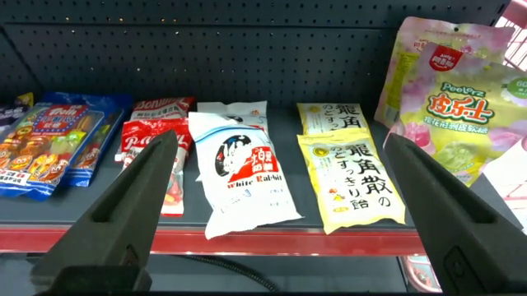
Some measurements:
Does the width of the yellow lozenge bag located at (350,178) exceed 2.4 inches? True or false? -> True.
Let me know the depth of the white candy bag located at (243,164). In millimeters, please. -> Around 356 millimeters.
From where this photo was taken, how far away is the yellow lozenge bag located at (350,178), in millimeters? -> 368 millimeters from the camera.
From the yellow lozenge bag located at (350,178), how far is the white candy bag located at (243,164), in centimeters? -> I get 14.6 centimeters.
